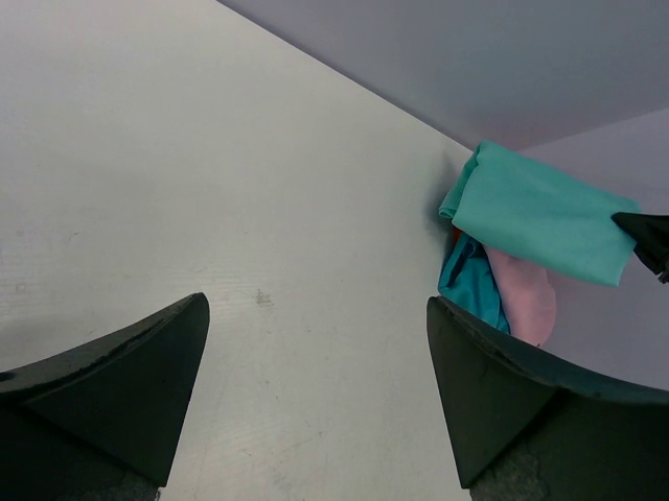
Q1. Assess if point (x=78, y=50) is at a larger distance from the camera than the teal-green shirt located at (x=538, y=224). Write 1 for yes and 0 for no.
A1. 0

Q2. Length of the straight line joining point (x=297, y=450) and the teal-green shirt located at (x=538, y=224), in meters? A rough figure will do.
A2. roughly 0.40 m

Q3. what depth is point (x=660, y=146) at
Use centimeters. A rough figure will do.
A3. roughly 70 cm

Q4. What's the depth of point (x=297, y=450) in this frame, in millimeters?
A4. roughly 346 mm

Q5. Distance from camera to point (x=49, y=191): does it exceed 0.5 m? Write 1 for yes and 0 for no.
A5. 0

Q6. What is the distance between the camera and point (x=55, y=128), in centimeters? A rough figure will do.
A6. roughly 24 cm

